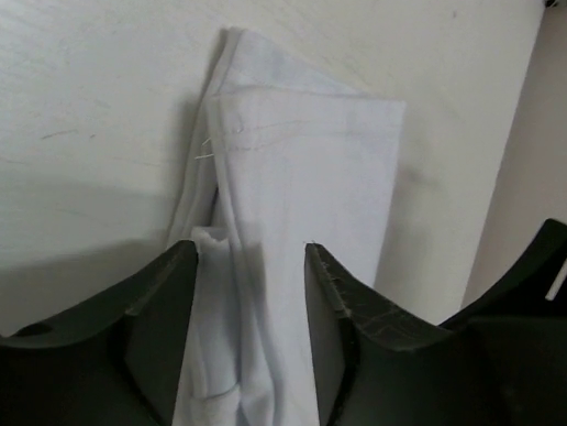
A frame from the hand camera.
Q1. Is point (307, 57) farther from the camera than point (57, 364)?
A1. Yes.

Q2. Point (464, 36) or point (24, 231), which one's closer? Answer in a sentence.
A2. Point (24, 231) is closer.

Q3. Give me the difference in range between point (221, 369) and point (42, 3), the first being farther. Tell me briefly.
A3. Around 0.050 m, I think.

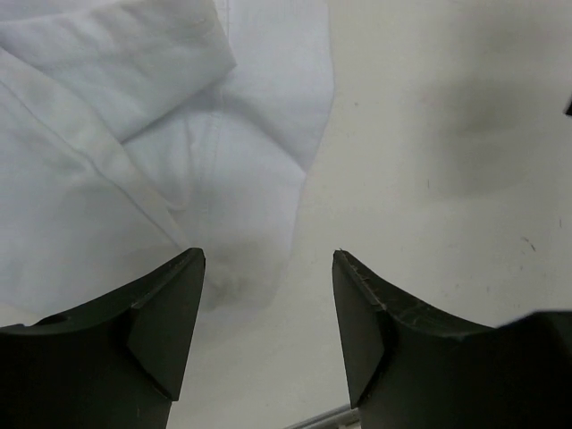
Q4. Is point (377, 121) farther from the camera than point (70, 211)?
A4. Yes.

Q5. Point (419, 79) or point (163, 155), which one's closer? Answer in a sentence.
A5. Point (163, 155) is closer.

Q6. Give me the difference in range between point (189, 168) and point (154, 288), the first being farther. Tell me briefly.
A6. Around 0.136 m, I think.

